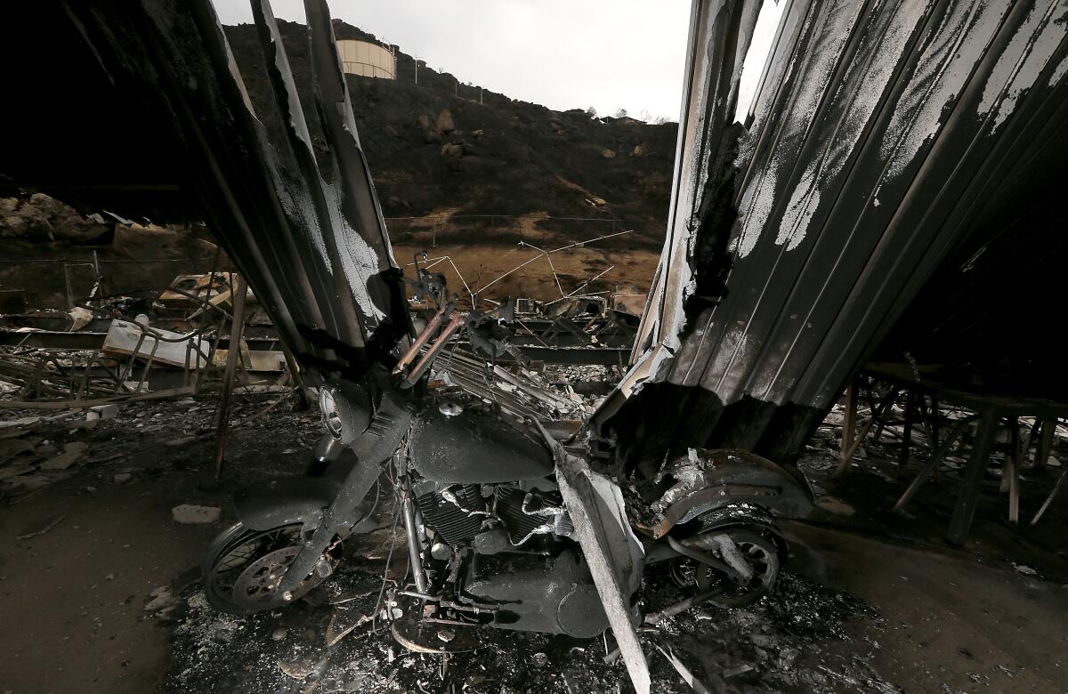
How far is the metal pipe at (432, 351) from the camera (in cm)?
181.8
